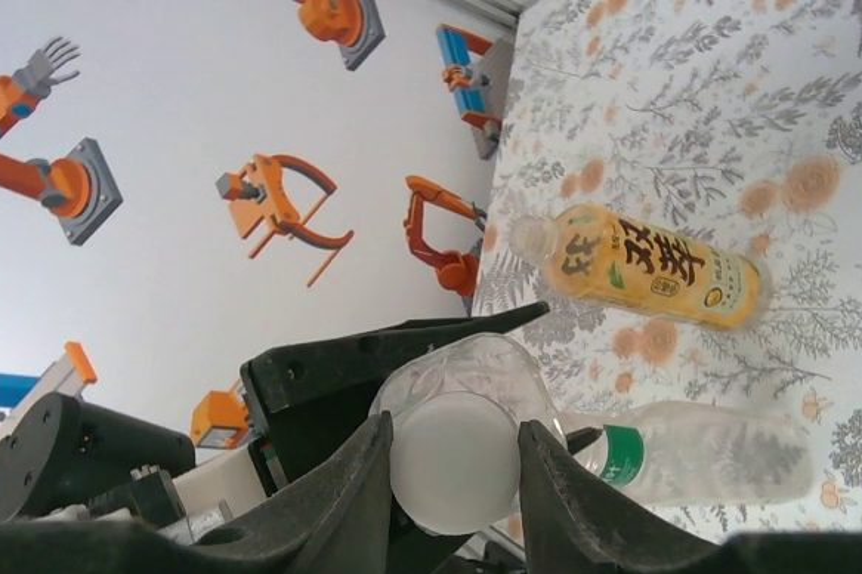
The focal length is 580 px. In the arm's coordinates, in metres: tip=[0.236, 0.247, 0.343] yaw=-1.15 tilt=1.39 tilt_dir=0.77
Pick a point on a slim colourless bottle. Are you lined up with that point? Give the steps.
Slim colourless bottle: pixel (720, 451)
Going straight down, the gripper lands: right of the picture
Error right in the picture ≈ -0.126 m
Error up in the picture ≈ 0.028 m
Picture right, in the arm's axes = (cos(yaw), sin(yaw)) = (cos(-1.15), sin(-1.15)) = (0.408, -0.913)
Picture up, in the arm's axes = (-sin(yaw), cos(yaw)) = (0.913, 0.408)
Move = error right × picture right + error up × picture up = -0.126 × (0.408, -0.913) + 0.028 × (0.913, 0.408) = (-0.026, 0.126) m
New position = tip + move = (0.236, 0.247) + (-0.026, 0.126) = (0.210, 0.373) m
Length of the move = √((-0.026)² + 0.126²) = 0.129 m
Lined up (within 0.02 m)? 0.129 ≥ 0.02, so no
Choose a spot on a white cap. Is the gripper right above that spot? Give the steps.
White cap: pixel (454, 477)
Going straight down, the gripper lands: right of the picture
Error right in the picture ≈ 0.004 m
Error up in the picture ≈ -0.013 m
Picture right, in the arm's axes = (cos(yaw), sin(yaw)) = (cos(-1.15), sin(-1.15)) = (0.408, -0.913)
Picture up, in the arm's axes = (-sin(yaw), cos(yaw)) = (0.913, 0.408)
Move = error right × picture right + error up × picture up = 0.004 × (0.408, -0.913) + (-0.013) × (0.913, 0.408) = (-0.010, -0.009) m
New position = tip + move = (0.236, 0.247) + (-0.010, -0.009) = (0.226, 0.238) m
Length of the move = √((-0.010)² + (-0.009)²) = 0.013 m
Lined up (within 0.02 m)? 0.013 < 0.02, so yes
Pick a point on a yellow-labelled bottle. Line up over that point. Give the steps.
Yellow-labelled bottle: pixel (646, 267)
Going straight down, the gripper lands: right of the picture
Error right in the picture ≈ -0.112 m
Error up in the picture ≈ 0.140 m
Picture right, in the arm's axes = (cos(yaw), sin(yaw)) = (cos(-1.15), sin(-1.15)) = (0.408, -0.913)
Picture up, in the arm's axes = (-sin(yaw), cos(yaw)) = (0.913, 0.408)
Move = error right × picture right + error up × picture up = -0.112 × (0.408, -0.913) + 0.140 × (0.913, 0.408) = (0.082, 0.159) m
New position = tip + move = (0.236, 0.247) + (0.082, 0.159) = (0.318, 0.406) m
Length of the move = √(0.082² + 0.159²) = 0.179 m
Lined up already (within 0.02 m)? 0.179 ≥ 0.02, so no
